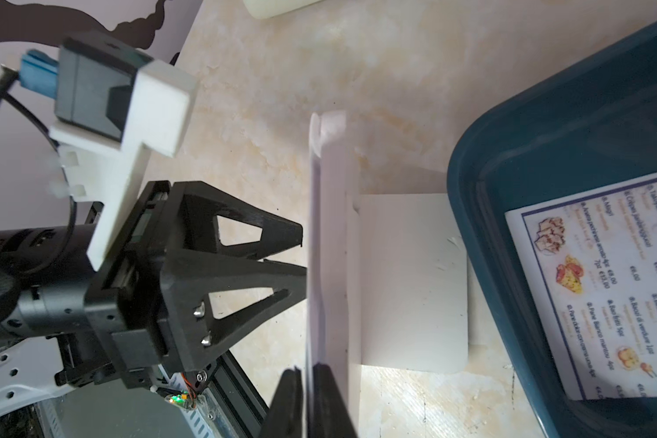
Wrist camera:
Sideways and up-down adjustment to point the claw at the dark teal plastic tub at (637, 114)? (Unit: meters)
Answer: 0.241 m to the right, then 0.054 m up
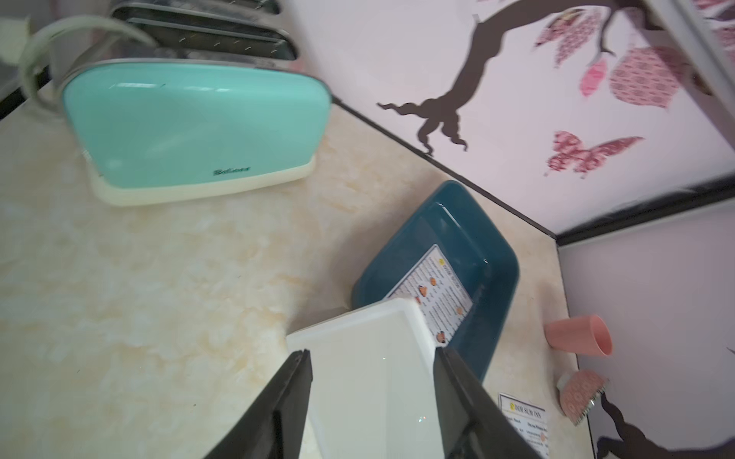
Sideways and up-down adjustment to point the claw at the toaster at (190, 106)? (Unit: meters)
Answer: 0.159 m to the left, then 0.071 m up
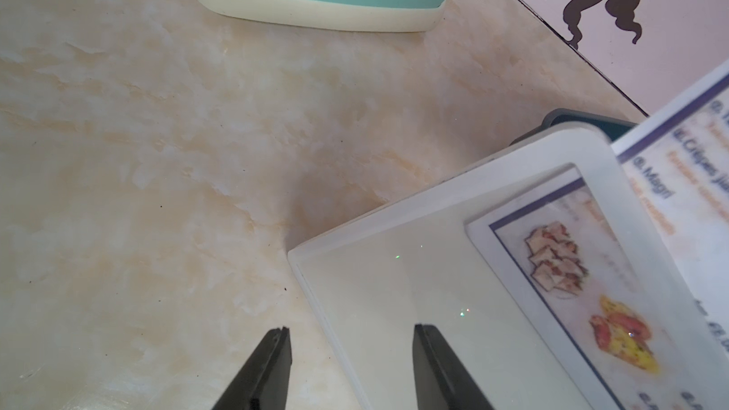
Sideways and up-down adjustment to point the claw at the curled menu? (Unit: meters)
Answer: 0.104 m to the right, then 0.052 m up
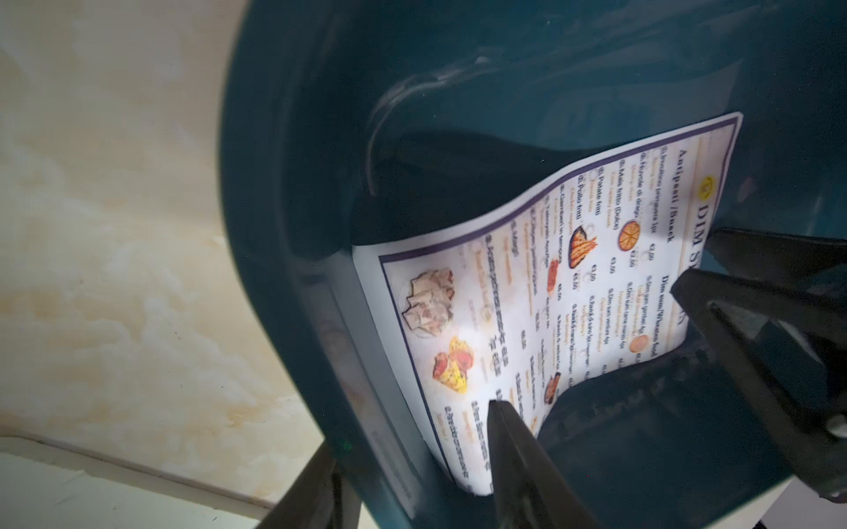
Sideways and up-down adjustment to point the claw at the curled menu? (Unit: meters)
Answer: 0.042 m to the right, then 0.009 m up
